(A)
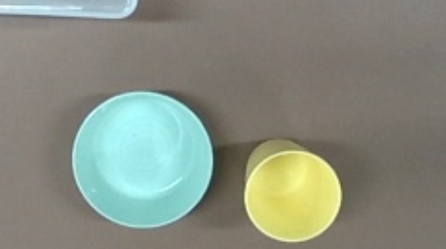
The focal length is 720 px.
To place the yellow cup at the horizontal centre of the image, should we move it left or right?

left

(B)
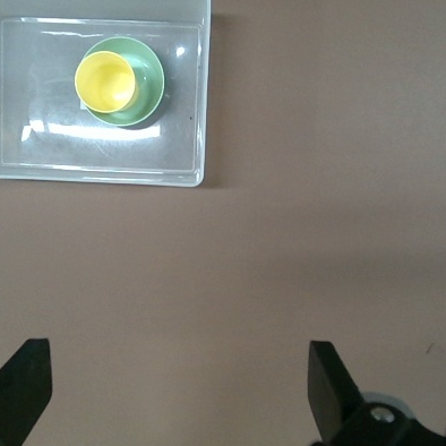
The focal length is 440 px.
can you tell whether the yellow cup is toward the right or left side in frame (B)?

left

